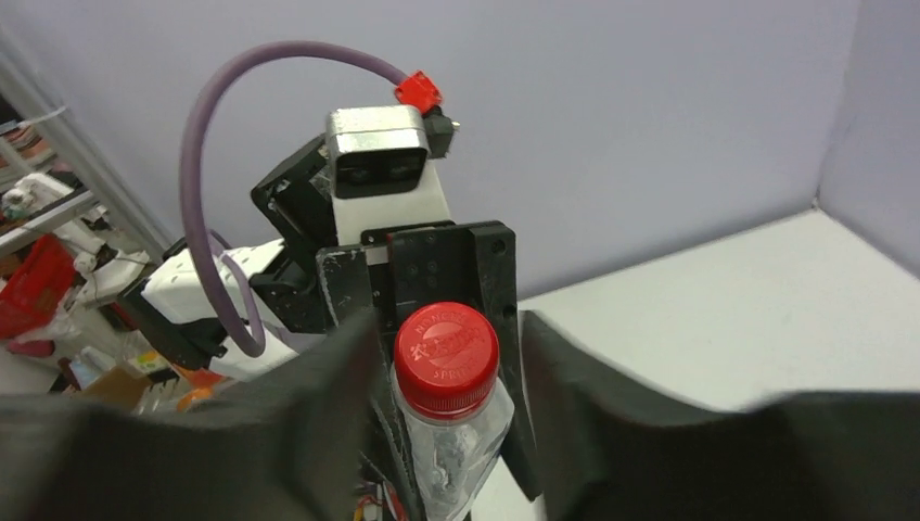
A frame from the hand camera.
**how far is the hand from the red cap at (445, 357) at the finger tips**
Around 15 millimetres.

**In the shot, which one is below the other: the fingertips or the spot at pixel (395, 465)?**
The spot at pixel (395, 465).

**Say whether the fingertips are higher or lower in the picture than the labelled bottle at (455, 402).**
Higher.

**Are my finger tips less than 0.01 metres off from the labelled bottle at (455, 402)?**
No.

